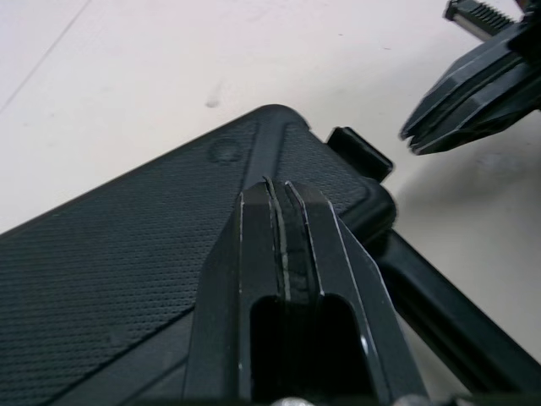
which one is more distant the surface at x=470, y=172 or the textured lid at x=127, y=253 The surface at x=470, y=172
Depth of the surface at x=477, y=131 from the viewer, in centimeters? Approximately 13.4 cm
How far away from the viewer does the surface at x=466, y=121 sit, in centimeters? Approximately 13.1 cm
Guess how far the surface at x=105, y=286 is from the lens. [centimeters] Approximately 9.2 cm
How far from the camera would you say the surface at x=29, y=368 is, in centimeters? Approximately 8.1 cm
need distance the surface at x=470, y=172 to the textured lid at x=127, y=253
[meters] Approximately 0.178 m
